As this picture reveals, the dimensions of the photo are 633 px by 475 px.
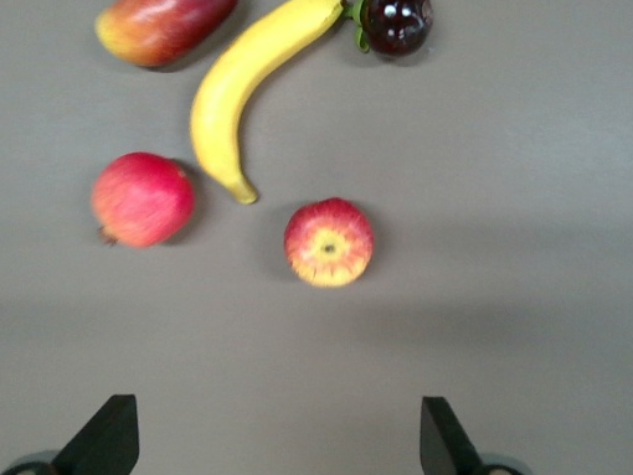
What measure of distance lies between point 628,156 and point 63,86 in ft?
1.67

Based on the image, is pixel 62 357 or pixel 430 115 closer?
pixel 430 115

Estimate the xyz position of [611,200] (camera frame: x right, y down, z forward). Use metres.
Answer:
(0.262, -0.033, 0.429)

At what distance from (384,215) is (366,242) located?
6.2cm

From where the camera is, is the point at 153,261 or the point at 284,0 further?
the point at 153,261

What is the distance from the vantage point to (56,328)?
0.46m

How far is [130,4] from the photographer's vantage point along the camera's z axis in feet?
1.22

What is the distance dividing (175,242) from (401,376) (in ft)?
0.81

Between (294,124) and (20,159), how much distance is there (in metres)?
0.26

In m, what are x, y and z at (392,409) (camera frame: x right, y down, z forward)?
(0.073, 0.165, 0.458)

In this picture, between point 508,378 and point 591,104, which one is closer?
point 591,104

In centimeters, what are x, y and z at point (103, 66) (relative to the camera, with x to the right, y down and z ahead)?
(-19.1, -15.4, 42.8)

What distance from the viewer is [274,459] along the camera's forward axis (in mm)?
467

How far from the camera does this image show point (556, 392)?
45.1cm

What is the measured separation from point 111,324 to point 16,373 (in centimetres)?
11.0

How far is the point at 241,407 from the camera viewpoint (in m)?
0.46

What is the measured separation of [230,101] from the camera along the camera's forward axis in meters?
0.39

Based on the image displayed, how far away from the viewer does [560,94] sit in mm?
420

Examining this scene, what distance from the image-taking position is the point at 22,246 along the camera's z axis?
44.7 centimetres

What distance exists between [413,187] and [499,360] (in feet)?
0.59

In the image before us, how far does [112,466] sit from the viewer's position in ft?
0.43
